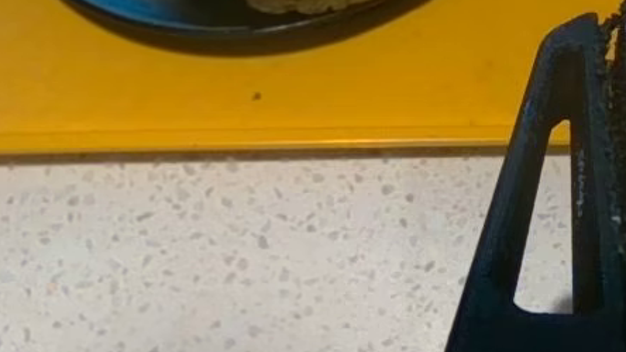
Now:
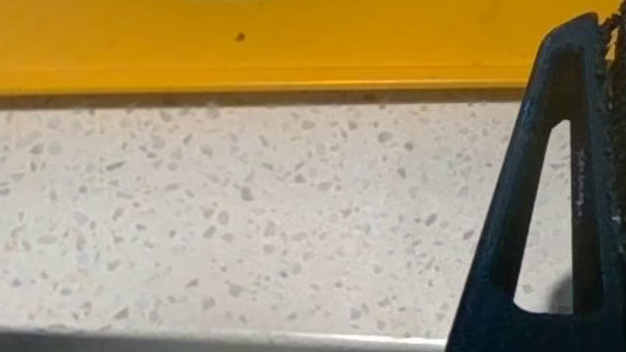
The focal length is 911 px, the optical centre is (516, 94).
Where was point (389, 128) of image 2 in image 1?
[392, 181]
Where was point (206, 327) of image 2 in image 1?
out of view
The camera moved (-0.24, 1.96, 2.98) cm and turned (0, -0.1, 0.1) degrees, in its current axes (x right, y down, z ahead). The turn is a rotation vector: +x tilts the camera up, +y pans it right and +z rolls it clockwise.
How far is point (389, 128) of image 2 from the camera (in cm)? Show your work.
Same point in image 1: (392, 181)
Lens distortion: small
Corrected for the turn = (392, 181) rotated by (0, 0.1, -0.1) degrees = (394, 181)
Shift in y = 181 - 128 = 53 px
Pixels from centre = 181 - 94 = 87 px
Depth = (focal length · move down - pixels from centre · move ahead) / shift = (911 · 1.96 - 87 · 2.98) / 53 = (1785.56 - 259.26) / 53 = 1526.3 / 53 = 28.8 cm
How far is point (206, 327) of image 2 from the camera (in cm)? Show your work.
Same point in image 1: out of view, so can't triangulate
Depth ≈ 25.3 cm
